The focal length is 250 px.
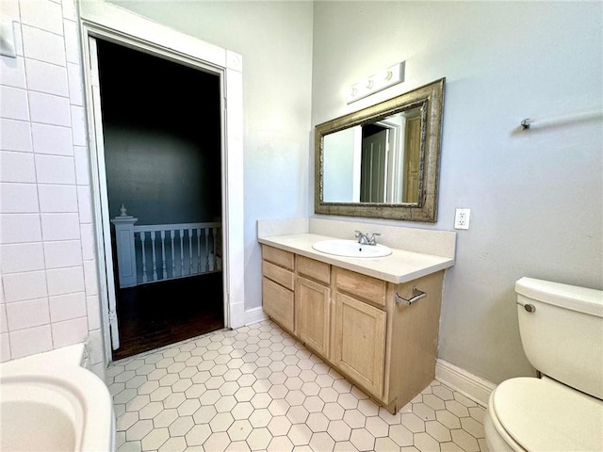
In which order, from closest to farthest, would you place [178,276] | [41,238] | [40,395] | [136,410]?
[40,395] → [41,238] → [136,410] → [178,276]

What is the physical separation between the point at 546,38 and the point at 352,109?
1.09m

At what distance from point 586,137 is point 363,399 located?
158cm

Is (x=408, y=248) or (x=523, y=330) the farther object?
(x=408, y=248)

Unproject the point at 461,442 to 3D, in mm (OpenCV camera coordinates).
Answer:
(728, 986, 1146)

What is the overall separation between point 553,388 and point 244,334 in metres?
1.81

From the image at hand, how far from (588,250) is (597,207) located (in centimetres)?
17

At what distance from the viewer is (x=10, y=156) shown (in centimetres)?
92

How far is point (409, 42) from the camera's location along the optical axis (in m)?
1.55

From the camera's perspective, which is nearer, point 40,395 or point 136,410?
point 40,395

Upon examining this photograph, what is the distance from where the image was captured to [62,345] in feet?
3.46

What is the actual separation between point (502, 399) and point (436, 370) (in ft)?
2.46

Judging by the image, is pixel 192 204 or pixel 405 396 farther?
pixel 192 204

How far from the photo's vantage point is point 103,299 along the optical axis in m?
1.59

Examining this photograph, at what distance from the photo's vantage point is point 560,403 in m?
0.85

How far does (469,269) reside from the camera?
53.6 inches

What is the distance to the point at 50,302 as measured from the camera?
1.03 meters

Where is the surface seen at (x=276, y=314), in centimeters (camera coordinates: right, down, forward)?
(-20, 72, 204)

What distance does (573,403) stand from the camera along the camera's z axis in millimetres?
854

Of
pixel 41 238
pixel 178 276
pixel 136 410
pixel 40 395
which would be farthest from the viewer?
pixel 178 276

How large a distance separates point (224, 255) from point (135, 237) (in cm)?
189

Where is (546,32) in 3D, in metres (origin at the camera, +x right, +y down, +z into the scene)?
(1.05, -0.83, 1.08)

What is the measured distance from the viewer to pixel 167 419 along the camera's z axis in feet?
4.09
